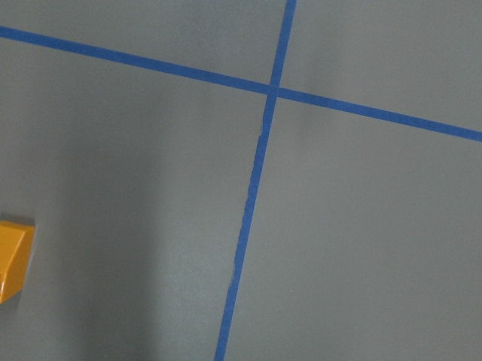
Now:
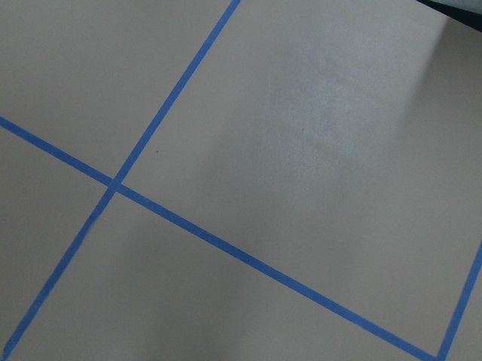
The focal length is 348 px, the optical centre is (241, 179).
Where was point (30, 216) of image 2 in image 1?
out of view
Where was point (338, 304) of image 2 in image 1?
[153, 60]
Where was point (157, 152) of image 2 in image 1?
out of view
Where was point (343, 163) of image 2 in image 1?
out of view
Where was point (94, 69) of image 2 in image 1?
out of view
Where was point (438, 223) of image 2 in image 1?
out of view
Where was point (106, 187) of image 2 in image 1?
out of view
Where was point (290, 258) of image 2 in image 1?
[84, 24]
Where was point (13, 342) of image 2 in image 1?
out of view
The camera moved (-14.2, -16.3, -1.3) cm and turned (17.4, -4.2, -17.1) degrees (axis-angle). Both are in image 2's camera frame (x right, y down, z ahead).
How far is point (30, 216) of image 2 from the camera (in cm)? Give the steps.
In image 1: out of view, so can't triangulate
Depth ≈ 38.4 cm
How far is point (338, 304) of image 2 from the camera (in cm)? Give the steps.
In image 1: (153, 60)
Lens distortion: small
Corrected for the turn = (153, 60) rotated by (-17.4, 4.2, 17.1) degrees = (205, 154)
Disparity in y = 154 − 304 = -150 px
Pixels from centre = 154 − 179 = -25 px
Depth = (focal length × move down − pixels from centre × move ahead) ÷ disparity = (348 × (-16.3) − (-25) × (-1.3)) ÷ (-150) = (-5672.4 − 32.5) ÷ (-150) = -5704.9 ÷ (-150) = 38.0 cm
